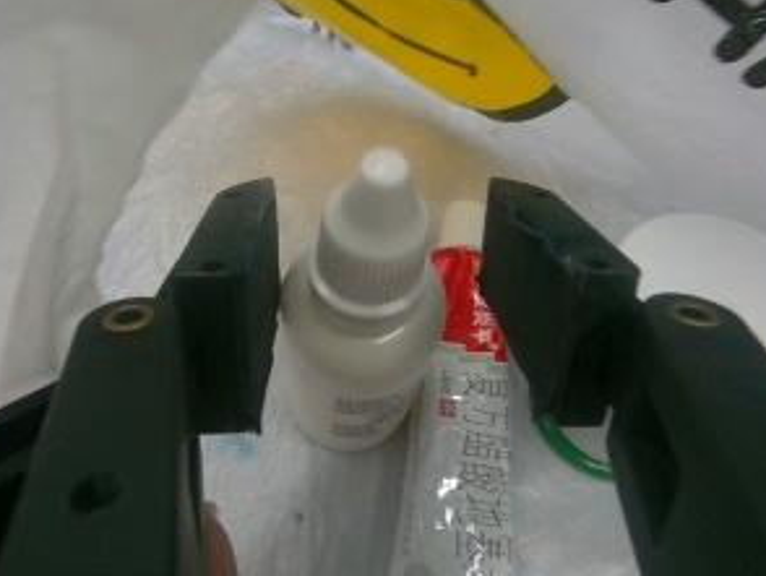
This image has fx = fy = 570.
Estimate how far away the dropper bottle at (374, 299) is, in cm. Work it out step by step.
True size ≈ 2.9 cm
Opposite edges: (282, 299), (444, 299)
Size in the image = 444 − 282 = 162 px
Distance from the camera = focal length × true size ÷ size in the image = 570 × 2.9 ÷ 162 = 10.2 cm
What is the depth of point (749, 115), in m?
0.12
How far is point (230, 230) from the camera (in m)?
0.09
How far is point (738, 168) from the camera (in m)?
0.13
